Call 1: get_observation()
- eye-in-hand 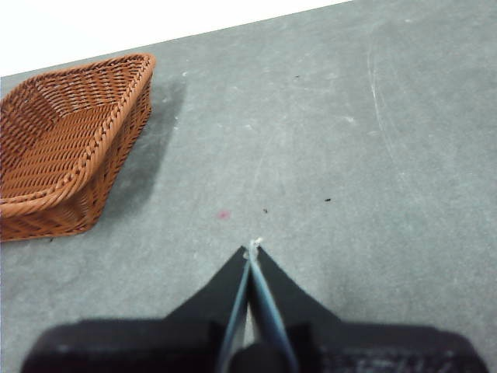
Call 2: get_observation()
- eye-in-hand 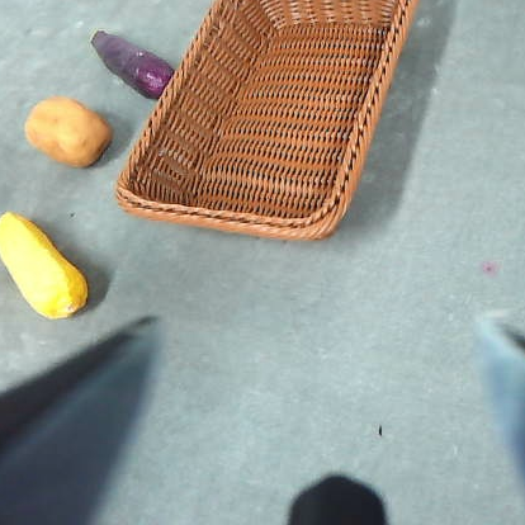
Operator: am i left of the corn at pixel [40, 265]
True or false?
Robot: False.
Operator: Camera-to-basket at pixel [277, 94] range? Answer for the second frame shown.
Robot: ~20.6 inches.
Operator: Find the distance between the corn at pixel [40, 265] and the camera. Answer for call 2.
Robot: ~17.7 inches.
